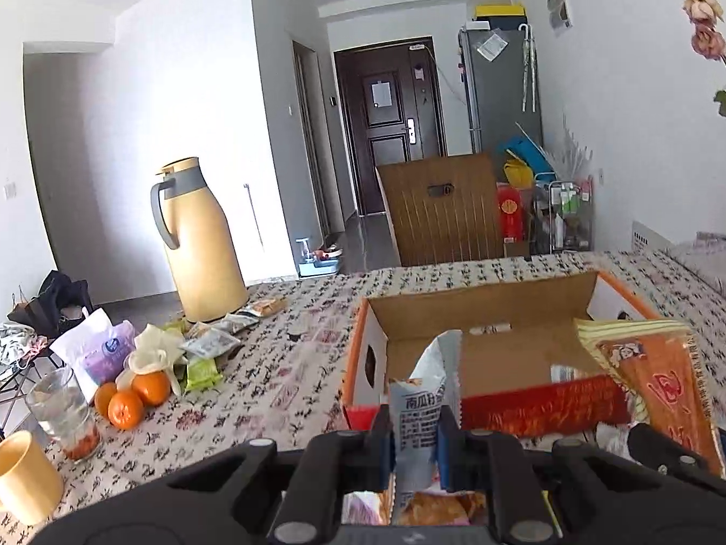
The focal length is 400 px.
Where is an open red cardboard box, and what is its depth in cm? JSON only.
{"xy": [531, 414], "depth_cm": 32.7}
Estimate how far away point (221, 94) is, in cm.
231.2
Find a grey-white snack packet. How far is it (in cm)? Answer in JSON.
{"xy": [423, 403], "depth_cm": 12.9}
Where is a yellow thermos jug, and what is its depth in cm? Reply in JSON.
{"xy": [199, 241], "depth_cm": 64.5}
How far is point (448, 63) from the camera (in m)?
3.988
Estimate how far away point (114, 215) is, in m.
2.701
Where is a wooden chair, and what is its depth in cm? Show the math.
Location: (445, 208)
Endpoints: (390, 217), (497, 203)
Apparent size = sqrt((497 - 390)**2 + (217 - 203)**2) = 108 px
Physical size ~ 35.8 cm
Depth = focal length * physical size / apparent size = 400 * 35.8 / 108 = 132.6 cm
